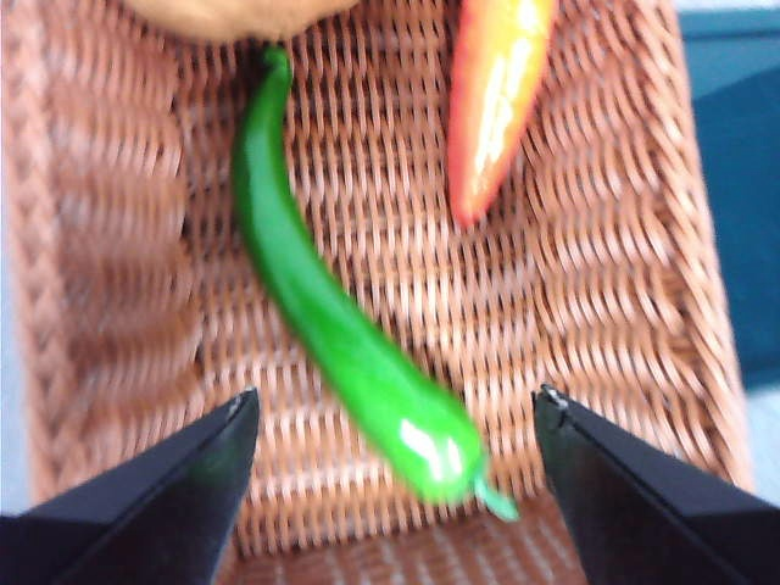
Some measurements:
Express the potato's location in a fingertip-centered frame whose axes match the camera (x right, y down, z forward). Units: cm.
(-6.6, -11.9, 5.3)
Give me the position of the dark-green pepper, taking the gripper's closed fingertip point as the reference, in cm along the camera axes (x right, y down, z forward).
(0.4, 1.4, 4.4)
